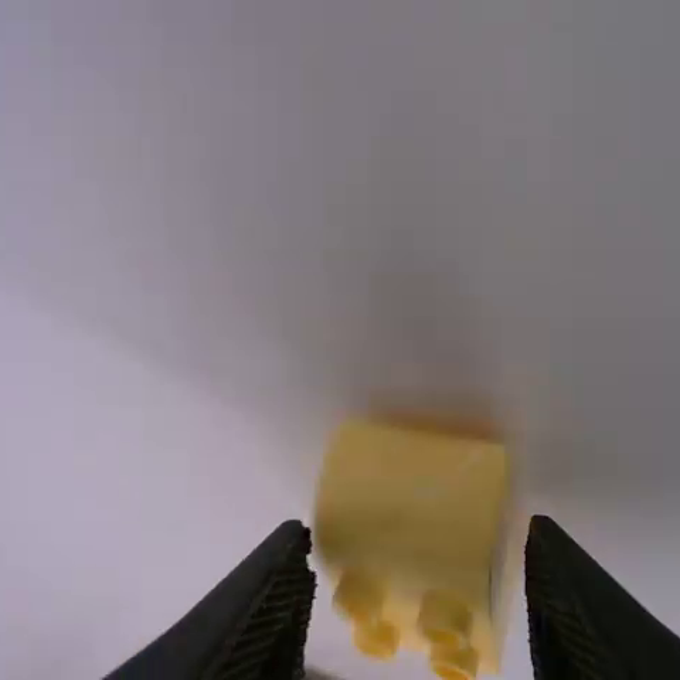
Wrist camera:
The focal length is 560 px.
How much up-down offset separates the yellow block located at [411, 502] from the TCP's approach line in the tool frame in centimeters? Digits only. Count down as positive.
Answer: -0.7
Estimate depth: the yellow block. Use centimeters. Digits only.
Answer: 9.5
